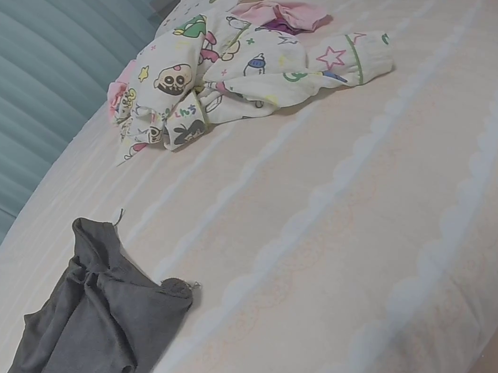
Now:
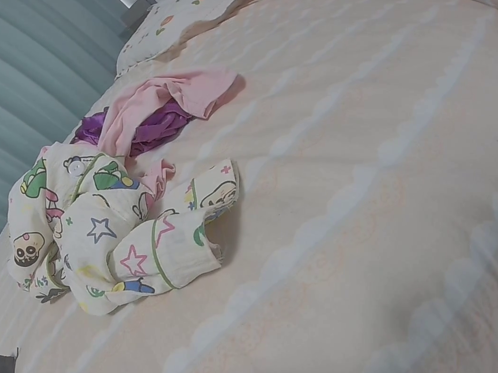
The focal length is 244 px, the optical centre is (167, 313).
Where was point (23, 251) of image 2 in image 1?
[173, 79]
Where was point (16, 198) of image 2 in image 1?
[167, 41]
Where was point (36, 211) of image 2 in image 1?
[193, 48]
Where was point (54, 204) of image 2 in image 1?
[212, 46]
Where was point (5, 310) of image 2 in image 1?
[74, 213]
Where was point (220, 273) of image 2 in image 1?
[391, 73]
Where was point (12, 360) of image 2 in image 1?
[112, 224]
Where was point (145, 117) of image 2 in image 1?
[264, 21]
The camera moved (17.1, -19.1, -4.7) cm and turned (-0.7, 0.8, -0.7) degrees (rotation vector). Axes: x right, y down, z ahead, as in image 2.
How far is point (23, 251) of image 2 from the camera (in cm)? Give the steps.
Match in image 1: (173, 79)
Lens distortion: too large to triangulate
Depth by eye: about 25.0 cm
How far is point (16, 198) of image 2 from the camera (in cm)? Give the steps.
Match in image 1: (167, 41)
Lens distortion: too large to triangulate
Depth by eye: about 23.5 cm
